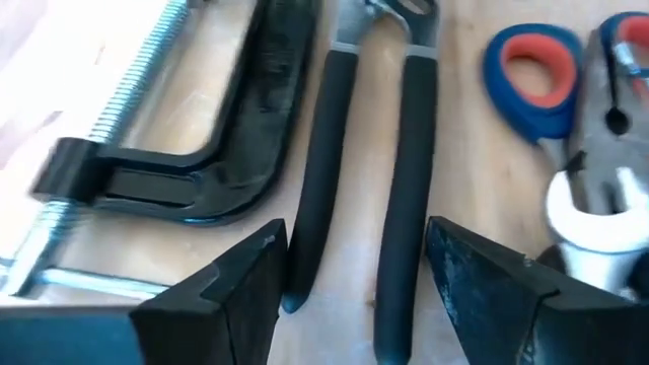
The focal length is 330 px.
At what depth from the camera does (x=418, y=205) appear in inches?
3.91

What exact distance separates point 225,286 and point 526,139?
11.2 cm

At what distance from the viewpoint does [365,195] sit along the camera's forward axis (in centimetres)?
11.2

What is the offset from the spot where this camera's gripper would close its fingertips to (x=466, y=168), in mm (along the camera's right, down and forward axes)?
(40, -23, 6)

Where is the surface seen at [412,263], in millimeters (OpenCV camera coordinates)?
(25, 23, 94)

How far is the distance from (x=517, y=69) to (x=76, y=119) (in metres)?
0.175

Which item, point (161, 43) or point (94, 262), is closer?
point (94, 262)

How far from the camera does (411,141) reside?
0.351 ft

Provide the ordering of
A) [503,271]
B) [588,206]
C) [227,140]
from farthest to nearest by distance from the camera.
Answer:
1. [227,140]
2. [588,206]
3. [503,271]

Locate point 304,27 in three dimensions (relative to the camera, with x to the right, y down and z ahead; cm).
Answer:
(-0.7, -6.1, 13.0)

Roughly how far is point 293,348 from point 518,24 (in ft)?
0.468

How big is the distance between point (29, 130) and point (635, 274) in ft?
0.666

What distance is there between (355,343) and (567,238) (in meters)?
0.066

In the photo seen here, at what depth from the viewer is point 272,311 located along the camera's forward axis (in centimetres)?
8.9

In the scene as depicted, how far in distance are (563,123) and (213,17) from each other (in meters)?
0.145

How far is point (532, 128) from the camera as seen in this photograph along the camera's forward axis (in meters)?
0.112

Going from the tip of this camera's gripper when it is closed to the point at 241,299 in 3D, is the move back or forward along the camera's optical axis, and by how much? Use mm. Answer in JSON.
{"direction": "back", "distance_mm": 43}

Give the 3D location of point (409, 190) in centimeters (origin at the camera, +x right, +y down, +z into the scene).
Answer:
(2.6, 0.3, 10.1)

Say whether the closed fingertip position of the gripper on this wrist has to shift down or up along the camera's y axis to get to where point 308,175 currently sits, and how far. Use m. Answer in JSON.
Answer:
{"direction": "up", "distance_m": 0.020}

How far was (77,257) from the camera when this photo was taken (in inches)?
4.17

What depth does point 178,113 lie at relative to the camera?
12.7cm

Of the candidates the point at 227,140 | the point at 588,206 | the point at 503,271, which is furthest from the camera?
the point at 227,140

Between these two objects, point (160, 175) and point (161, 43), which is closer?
point (160, 175)

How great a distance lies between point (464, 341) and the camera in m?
0.083

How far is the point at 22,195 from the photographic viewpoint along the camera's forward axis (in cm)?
11.5

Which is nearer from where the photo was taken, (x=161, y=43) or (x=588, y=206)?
(x=588, y=206)

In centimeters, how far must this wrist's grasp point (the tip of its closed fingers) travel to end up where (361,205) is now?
1.1
